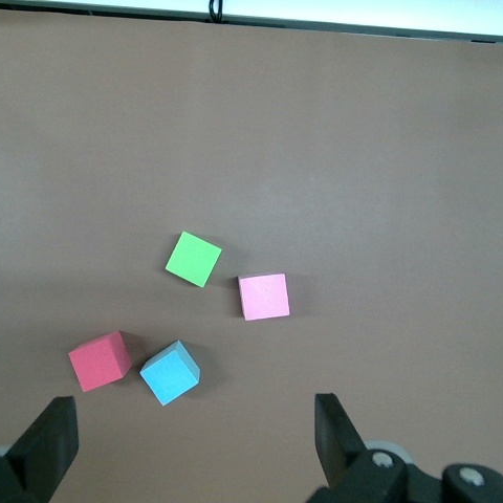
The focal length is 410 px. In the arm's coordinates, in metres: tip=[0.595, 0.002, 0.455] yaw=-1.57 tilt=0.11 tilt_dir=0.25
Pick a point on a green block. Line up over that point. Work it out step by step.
Green block: pixel (194, 257)
Going straight down, the gripper lands at: (222, 289)
Gap right in the image ≈ -0.036 m
Gap up in the image ≈ 0.051 m
Image right, in the arm's axes = (cos(yaw), sin(yaw)) = (cos(-1.57), sin(-1.57)) = (0.001, -1.000)
Image up, in the arm's axes = (-sin(yaw), cos(yaw)) = (1.000, 0.001)
Move = gap right × image right + gap up × image up = -0.036 × (0.001, -1.000) + 0.051 × (1.000, 0.001) = (0.051, 0.036) m
Goal = tip + move = (0.595, 0.002) + (0.051, 0.036) = (0.646, 0.038) m
Distance to move = √(0.051² + 0.036²) = 0.062 m
Lined up before moving (within 0.02 m)? 0.062 ≥ 0.02, so no
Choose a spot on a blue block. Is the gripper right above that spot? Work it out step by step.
Blue block: pixel (171, 372)
Going straight down, the gripper lands at: (222, 289)
Gap right in the image ≈ -0.070 m
Gap up in the image ≈ -0.109 m
Image right, in the arm's axes = (cos(yaw), sin(yaw)) = (cos(-1.57), sin(-1.57)) = (0.001, -1.000)
Image up, in the arm's axes = (-sin(yaw), cos(yaw)) = (1.000, 0.001)
Move = gap right × image right + gap up × image up = -0.070 × (0.001, -1.000) + (-0.109) × (1.000, 0.001) = (-0.109, 0.070) m
Goal = tip + move = (0.595, 0.002) + (-0.109, 0.070) = (0.486, 0.072) m
Distance to move = √((-0.109)² + 0.070²) = 0.130 m
Lined up (within 0.02 m)? 0.130 ≥ 0.02, so no
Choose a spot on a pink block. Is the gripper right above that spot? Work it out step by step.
Pink block: pixel (101, 361)
Going straight down, the gripper lands at: (222, 289)
Gap right in the image ≈ -0.168 m
Gap up in the image ≈ -0.093 m
Image right, in the arm's axes = (cos(yaw), sin(yaw)) = (cos(-1.57), sin(-1.57)) = (0.001, -1.000)
Image up, in the arm's axes = (-sin(yaw), cos(yaw)) = (1.000, 0.001)
Move = gap right × image right + gap up × image up = -0.168 × (0.001, -1.000) + (-0.093) × (1.000, 0.001) = (-0.093, 0.168) m
Goal = tip + move = (0.595, 0.002) + (-0.093, 0.168) = (0.502, 0.170) m
Distance to move = √((-0.093)² + 0.168²) = 0.192 m
Lined up (within 0.02 m)? 0.192 ≥ 0.02, so no
